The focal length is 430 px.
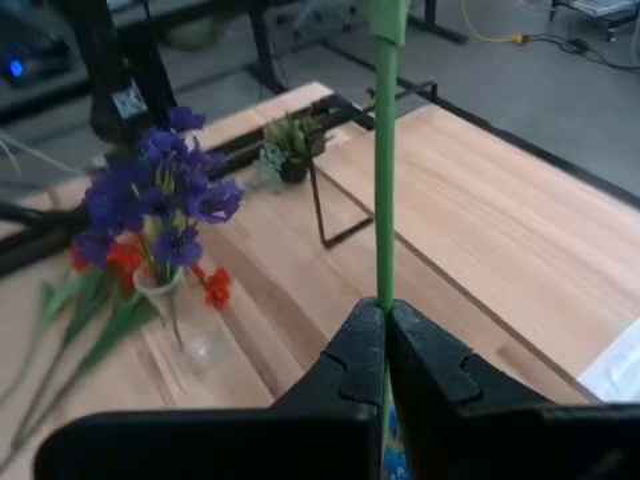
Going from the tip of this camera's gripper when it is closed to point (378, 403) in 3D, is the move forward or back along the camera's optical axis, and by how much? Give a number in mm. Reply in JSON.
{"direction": "back", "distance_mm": 48}

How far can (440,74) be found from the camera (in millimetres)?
2796

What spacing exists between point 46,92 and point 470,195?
94.4 cm

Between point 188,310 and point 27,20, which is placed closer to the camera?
point 188,310

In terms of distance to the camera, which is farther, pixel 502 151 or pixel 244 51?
pixel 244 51

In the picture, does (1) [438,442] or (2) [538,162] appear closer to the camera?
(1) [438,442]

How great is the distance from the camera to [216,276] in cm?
58.5

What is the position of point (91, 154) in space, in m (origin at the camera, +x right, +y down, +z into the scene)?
(-1.226, -0.463, 2.397)

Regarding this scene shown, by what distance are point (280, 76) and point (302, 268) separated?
99.92 inches

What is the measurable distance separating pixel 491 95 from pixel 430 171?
2401mm

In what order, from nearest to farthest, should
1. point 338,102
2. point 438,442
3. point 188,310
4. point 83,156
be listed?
point 438,442, point 188,310, point 338,102, point 83,156

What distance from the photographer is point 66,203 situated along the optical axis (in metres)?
0.761

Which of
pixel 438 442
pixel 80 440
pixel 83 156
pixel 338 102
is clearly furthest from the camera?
pixel 83 156

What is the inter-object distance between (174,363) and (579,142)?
2.315 metres

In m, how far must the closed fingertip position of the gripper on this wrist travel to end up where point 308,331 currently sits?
0.427

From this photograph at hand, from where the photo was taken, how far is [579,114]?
230.9cm

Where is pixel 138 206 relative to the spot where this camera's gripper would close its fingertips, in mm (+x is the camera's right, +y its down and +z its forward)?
(-154, -44, 225)

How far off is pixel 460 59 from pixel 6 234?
294.6 cm

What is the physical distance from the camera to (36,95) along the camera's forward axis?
3.130ft

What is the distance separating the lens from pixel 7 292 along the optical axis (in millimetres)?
628

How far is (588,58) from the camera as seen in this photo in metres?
2.742

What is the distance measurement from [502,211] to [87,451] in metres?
0.434

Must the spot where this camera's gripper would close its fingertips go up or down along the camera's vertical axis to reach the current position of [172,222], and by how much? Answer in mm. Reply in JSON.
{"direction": "up", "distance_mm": 32}

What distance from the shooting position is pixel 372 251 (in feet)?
1.979

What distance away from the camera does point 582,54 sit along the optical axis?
9.147 ft

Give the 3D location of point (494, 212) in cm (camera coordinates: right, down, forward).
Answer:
(17.4, -2.7, 41.9)

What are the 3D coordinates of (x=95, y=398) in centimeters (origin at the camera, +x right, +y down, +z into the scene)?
(-25.0, 17.7, 49.6)
